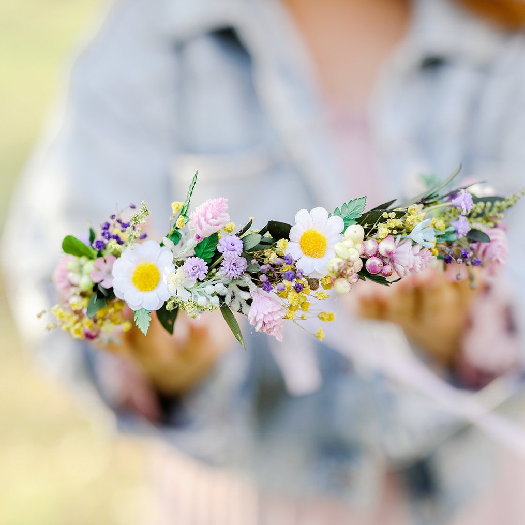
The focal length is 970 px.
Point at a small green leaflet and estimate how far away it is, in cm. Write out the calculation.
Location: (183, 211)
Edge pixels: (173, 242), (197, 171)
Span in the image = √((197 - 173)² + (242 - 171)²) = 75 px
True span ≈ 3.0 cm
Depth = focal length · true span / span in the image = 970 · 3.0 / 75 = 38.8 cm
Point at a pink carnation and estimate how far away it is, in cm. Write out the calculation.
Location: (266, 314)
Edge pixels: (253, 289), (280, 342)
Span in the image = √((280 - 253)² + (342 - 289)²) = 59 px
True span ≈ 2.2 cm
Depth = focal length · true span / span in the image = 970 · 2.2 / 59 = 36.2 cm
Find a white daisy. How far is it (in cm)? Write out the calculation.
Location: (143, 275)
Edge pixels: (134, 310), (151, 240)
Span in the image = √((151 - 134)² + (310 - 240)²) = 72 px
True span ≈ 2.8 cm
Depth = focal length · true span / span in the image = 970 · 2.8 / 72 = 37.7 cm
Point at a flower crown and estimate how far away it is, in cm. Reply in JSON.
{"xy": [270, 260], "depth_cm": 37.8}
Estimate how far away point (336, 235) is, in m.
0.379
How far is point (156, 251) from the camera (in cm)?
38.0
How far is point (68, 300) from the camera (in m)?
0.406
